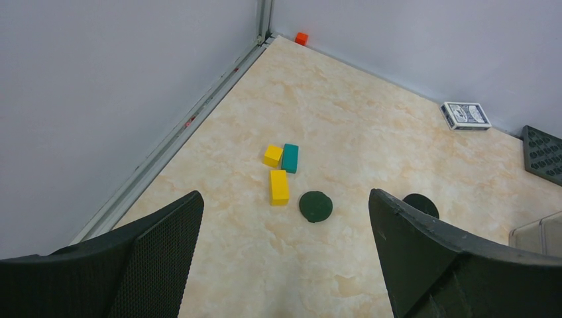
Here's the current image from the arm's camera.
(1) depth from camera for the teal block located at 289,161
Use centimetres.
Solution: The depth is 47.8 centimetres.
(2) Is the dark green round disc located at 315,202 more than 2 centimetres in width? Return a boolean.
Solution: true
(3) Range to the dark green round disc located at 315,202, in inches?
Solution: Somewhere near 17.7 inches.
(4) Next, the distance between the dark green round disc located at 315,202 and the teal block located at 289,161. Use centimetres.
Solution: I'd say 7.9 centimetres.
